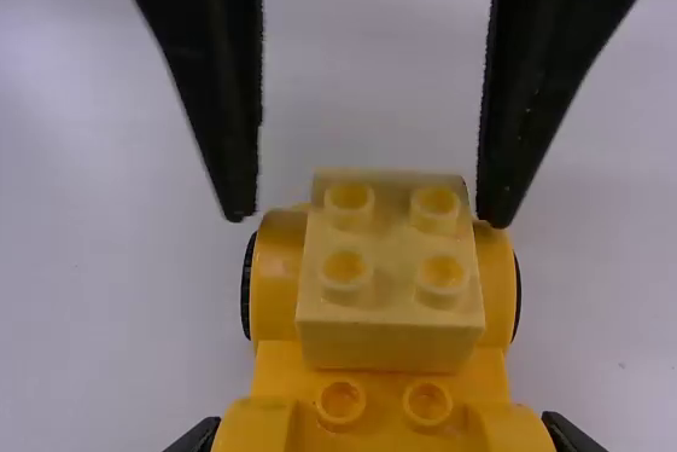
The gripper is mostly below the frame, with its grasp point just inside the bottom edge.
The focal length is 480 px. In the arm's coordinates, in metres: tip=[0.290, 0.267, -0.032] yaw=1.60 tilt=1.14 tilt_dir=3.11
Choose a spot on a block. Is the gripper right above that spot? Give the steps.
Block: pixel (391, 300)
Where the gripper would land: (383, 442)
Gap right in the image ≈ -0.002 m
Gap up in the image ≈ 0.014 m
Image right, in the arm's axes = (cos(yaw), sin(yaw)) = (cos(1.60), sin(1.60)) = (-0.029, 1.000)
Image up, in the arm's axes = (-sin(yaw), cos(yaw)) = (-1.000, -0.029)
Move = gap right × image right + gap up × image up = -0.002 × (-0.029, 1.000) + 0.014 × (-1.000, -0.029) = (-0.014, -0.002) m
Target = tip + move = (0.290, 0.267) + (-0.014, -0.002) = (0.276, 0.265) m
Distance to move = √((-0.014)² + (-0.002)²) = 0.014 m
Lined up (within 0.02 m)? 0.014 < 0.02, so yes
